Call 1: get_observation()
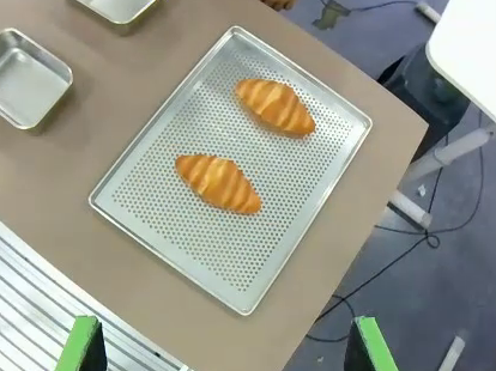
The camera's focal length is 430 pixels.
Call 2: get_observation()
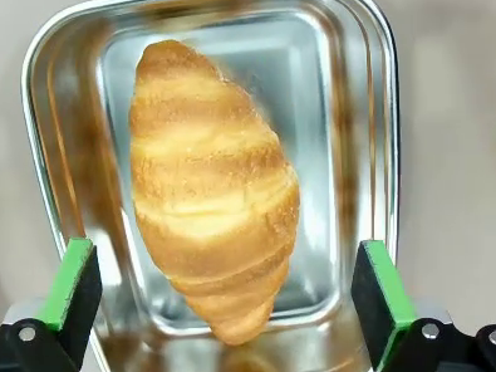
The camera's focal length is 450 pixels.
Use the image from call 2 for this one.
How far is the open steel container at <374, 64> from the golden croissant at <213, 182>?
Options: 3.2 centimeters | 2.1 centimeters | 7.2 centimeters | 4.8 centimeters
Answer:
7.2 centimeters
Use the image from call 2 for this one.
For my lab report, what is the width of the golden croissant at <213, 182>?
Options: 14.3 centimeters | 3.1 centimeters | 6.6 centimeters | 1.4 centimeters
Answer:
6.6 centimeters
